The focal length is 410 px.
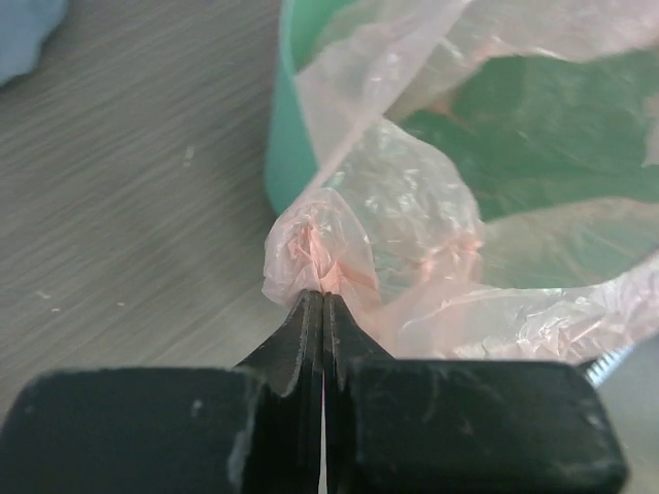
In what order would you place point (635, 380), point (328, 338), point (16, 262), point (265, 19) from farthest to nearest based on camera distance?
point (635, 380) > point (265, 19) > point (16, 262) > point (328, 338)

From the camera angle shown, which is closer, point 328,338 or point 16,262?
point 328,338

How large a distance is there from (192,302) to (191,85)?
224 mm

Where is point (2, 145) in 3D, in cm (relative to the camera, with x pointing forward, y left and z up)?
(37.2, 30.5, 9.7)

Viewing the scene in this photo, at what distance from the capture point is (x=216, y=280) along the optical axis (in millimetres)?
408

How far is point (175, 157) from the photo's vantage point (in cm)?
40.9

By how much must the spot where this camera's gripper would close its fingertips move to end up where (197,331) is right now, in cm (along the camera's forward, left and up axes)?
(25.0, 12.9, -6.4)

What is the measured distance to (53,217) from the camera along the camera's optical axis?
37.7cm

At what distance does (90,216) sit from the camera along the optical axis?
0.385m

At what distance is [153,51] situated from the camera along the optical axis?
414 mm

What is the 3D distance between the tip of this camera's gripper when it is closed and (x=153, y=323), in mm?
299

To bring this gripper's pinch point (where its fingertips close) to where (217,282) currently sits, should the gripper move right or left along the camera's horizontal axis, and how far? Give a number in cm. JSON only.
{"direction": "left", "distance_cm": 11.1}

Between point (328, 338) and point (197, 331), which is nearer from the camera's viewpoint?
point (328, 338)

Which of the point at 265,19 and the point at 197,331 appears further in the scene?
the point at 265,19

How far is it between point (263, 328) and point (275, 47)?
307 millimetres

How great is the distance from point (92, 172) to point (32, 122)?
70mm

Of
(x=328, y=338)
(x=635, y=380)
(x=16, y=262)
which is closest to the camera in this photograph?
(x=328, y=338)

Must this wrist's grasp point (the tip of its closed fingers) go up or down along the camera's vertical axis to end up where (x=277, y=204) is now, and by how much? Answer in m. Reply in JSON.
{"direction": "up", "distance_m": 0.062}

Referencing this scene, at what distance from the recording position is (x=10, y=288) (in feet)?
1.193

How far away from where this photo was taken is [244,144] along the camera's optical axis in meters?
0.427

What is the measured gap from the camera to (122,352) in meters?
0.381

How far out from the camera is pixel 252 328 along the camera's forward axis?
412 mm

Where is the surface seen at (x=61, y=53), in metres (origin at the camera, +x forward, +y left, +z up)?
(0.392, 0.264, 0.193)

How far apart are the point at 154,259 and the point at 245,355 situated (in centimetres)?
13.1

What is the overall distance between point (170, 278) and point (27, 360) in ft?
0.465

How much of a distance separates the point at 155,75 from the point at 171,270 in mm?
201

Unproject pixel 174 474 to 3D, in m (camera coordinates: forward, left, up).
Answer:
(0.029, 0.011, -0.016)
